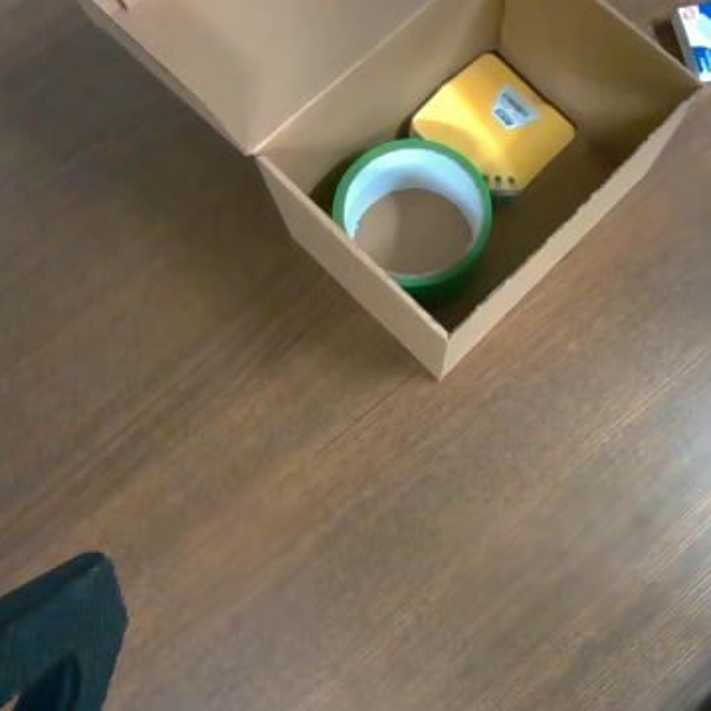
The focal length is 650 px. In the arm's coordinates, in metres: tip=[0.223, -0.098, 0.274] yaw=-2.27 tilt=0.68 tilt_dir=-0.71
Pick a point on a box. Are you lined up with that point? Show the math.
Box: at (307, 74)
Where the gripper would land if lowered vertically: (434, 524)
Error right in the picture ~ -0.068 m
Error up in the picture ~ 0.222 m
Picture right, in the arm's axes = (cos(yaw), sin(yaw)) = (cos(-2.27), sin(-2.27)) = (-0.644, -0.765)
Picture up, in the arm's axes = (-sin(yaw), cos(yaw)) = (0.765, -0.644)
Move = error right * picture right + error up * picture up = -0.068 * (-0.644, -0.765) + 0.222 * (0.765, -0.644) = (0.214, -0.091) m
Target = tip + move = (0.223, -0.098) + (0.214, -0.091) = (0.437, -0.189) m
Length of the move = sqrt(0.214**2 + (-0.091)**2) = 0.233 m
Lined up (within 0.02 m)? 0.233 >= 0.02, so no
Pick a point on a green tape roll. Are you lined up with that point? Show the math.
Green tape roll: at (405, 165)
Where the gripper would land if lowered vertically: (434, 524)
Error right in the picture ~ -0.022 m
Error up in the picture ~ 0.211 m
Picture right, in the arm's axes = (cos(yaw), sin(yaw)) = (cos(-2.27), sin(-2.27)) = (-0.644, -0.765)
Picture up, in the arm's axes = (-sin(yaw), cos(yaw)) = (0.765, -0.644)
Move = error right * picture right + error up * picture up = -0.022 * (-0.644, -0.765) + 0.211 * (0.765, -0.644) = (0.176, -0.119) m
Target = tip + move = (0.223, -0.098) + (0.176, -0.119) = (0.399, -0.217) m
Length of the move = sqrt(0.176**2 + (-0.119)**2) = 0.212 m
Lined up (within 0.02 m)? 0.212 >= 0.02, so no
